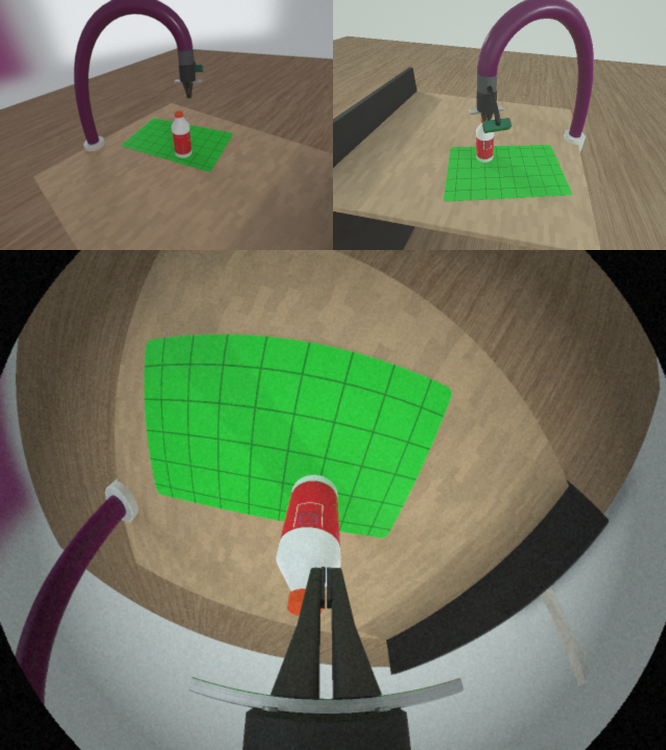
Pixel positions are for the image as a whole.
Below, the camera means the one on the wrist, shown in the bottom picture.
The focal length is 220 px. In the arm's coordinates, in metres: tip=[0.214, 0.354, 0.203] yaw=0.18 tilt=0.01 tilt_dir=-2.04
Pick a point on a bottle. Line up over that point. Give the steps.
Bottle: pixel (308, 535)
Spot straight below the gripper: (328, 439)
Error right in the picture ~ -0.017 m
Error up in the picture ~ -0.051 m
Picture right, in the arm's axes = (cos(yaw), sin(yaw)) = (cos(0.18), sin(0.18)) = (0.984, 0.179)
Picture up, in the arm's axes = (-sin(yaw), cos(yaw)) = (-0.179, 0.984)
Move = error right * picture right + error up * picture up = -0.017 * (0.984, 0.179) + (-0.051) * (-0.179, 0.984) = (-0.008, -0.053) m
Goal = tip + move = (0.214, 0.354) + (-0.008, -0.053) = (0.206, 0.301) m
Distance to move = sqrt((-0.008)**2 + (-0.053)**2) = 0.054 m
Lined up to begin with (within 0.02 m)? 0.054 >= 0.02, so no
